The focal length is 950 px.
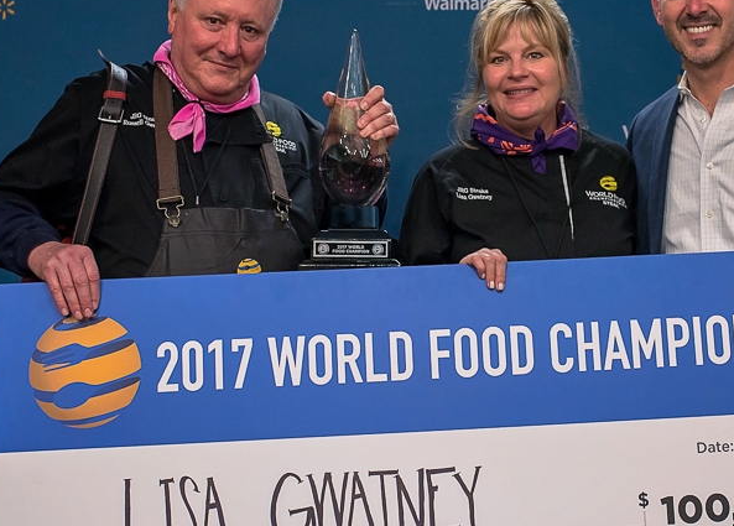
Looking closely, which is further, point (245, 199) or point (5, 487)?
point (245, 199)

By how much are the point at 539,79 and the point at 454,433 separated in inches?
35.6

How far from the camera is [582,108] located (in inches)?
121

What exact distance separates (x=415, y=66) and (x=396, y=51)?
3.1 inches

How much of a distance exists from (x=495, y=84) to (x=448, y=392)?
0.82 metres

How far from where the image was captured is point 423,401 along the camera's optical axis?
1859 millimetres

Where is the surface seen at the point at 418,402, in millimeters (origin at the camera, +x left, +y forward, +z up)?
(-103, 1859, -276)

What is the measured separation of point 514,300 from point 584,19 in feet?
5.16

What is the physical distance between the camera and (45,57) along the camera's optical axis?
323 cm

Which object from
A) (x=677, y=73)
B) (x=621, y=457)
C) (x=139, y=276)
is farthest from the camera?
(x=677, y=73)

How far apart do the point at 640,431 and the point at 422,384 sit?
44 cm

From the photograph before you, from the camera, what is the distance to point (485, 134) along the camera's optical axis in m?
2.28

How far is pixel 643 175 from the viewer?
2.36 meters

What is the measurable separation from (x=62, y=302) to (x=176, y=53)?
77 cm

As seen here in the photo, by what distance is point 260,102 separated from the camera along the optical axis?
8.03 feet

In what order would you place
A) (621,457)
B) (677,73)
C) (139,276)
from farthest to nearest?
(677,73) → (139,276) → (621,457)

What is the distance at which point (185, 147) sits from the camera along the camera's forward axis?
91.4 inches

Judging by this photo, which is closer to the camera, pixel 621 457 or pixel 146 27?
pixel 621 457

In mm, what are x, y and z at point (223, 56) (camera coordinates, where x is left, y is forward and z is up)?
(336, 2316, 487)

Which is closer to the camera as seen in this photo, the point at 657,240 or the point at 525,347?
the point at 525,347

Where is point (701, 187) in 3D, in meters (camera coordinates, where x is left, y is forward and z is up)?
(-0.79, 2.21, 0.18)

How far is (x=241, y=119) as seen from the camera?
239 cm

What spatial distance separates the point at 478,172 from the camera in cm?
227
